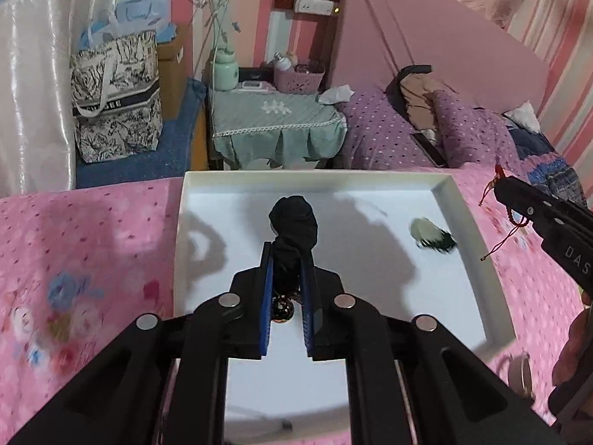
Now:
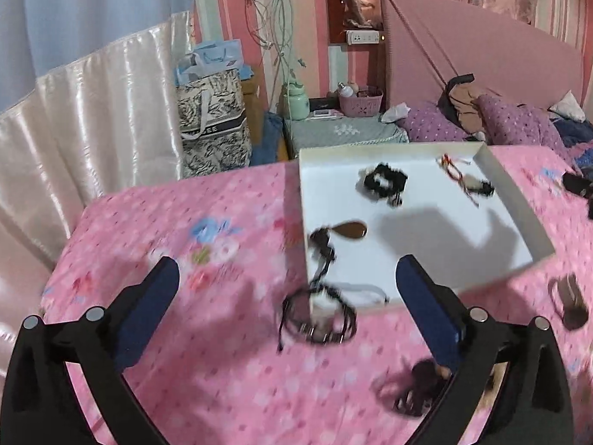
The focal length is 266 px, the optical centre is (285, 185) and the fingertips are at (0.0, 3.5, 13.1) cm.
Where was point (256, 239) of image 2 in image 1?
[121, 311]
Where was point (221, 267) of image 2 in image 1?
[83, 348]
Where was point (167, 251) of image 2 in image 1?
[28, 313]
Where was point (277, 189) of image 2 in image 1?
[153, 227]
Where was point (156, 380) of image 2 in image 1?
out of view
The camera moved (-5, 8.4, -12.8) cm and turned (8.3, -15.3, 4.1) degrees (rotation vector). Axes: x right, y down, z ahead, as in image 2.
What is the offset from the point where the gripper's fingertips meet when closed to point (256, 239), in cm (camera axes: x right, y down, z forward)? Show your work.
Same point in image 1: (121, 311)
Lens distortion: too large to triangulate
Depth ≈ 32.8 cm
Right of the camera = (x − centre x) × depth / focal length = (256 − 285) × 32.8 / 266 = -3.6 cm
Down from the camera = (y − centre y) × depth / focal length = (239 − 185) × 32.8 / 266 = 6.7 cm
From the fingertips = (right, down, depth) − fingertips = (-3.6, 6.7, 32.8) − (0.0, 3.5, 13.1) = (-3.6, 3.2, 19.7) cm
Between the fingers? no
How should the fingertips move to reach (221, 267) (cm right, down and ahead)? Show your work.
Same point in image 1: (83, 348)
Lens distortion: too large to triangulate
Depth ≈ 29.7 cm
Right of the camera ≈ -7.6 cm
Down from the camera ≈ 9.7 cm
From the fingertips = (right, down, depth) − fingertips = (-7.6, 9.7, 29.7) − (0.0, 3.5, 13.1) = (-7.6, 6.2, 16.6) cm
Between the fingers? no
